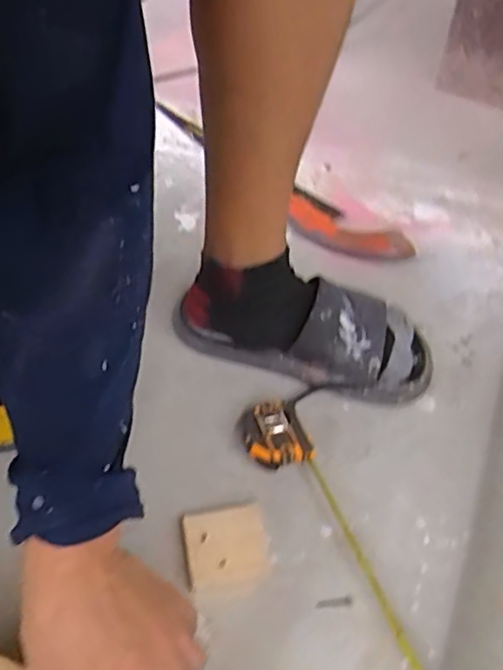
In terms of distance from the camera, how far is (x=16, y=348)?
358 mm

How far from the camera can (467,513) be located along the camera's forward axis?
0.569 meters

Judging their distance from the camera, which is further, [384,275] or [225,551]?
[384,275]

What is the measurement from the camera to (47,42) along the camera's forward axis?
296mm

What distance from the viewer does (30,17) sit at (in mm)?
289

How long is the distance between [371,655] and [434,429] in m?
0.252

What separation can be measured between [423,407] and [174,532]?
0.958 ft

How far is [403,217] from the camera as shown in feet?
2.606

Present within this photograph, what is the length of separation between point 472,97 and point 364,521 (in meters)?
0.738

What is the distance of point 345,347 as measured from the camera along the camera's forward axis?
60.3 cm

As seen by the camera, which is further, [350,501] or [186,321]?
[186,321]

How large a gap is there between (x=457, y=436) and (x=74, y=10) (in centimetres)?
52.5

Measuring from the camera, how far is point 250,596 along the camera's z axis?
1.683ft

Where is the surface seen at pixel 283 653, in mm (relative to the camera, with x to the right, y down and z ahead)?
(27, 270, 489)

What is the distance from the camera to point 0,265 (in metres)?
0.348

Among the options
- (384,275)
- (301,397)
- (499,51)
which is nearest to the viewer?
(301,397)

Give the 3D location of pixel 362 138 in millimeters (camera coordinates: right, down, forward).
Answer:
(166, -288, 919)

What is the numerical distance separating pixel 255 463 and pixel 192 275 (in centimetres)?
20.1

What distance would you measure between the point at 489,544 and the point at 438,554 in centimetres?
9.2

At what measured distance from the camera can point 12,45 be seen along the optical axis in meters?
0.295

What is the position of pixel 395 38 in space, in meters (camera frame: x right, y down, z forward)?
(0.226, -0.455, 0.975)

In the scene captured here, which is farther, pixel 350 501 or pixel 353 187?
pixel 353 187

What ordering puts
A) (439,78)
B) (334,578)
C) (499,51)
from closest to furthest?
(334,578), (499,51), (439,78)
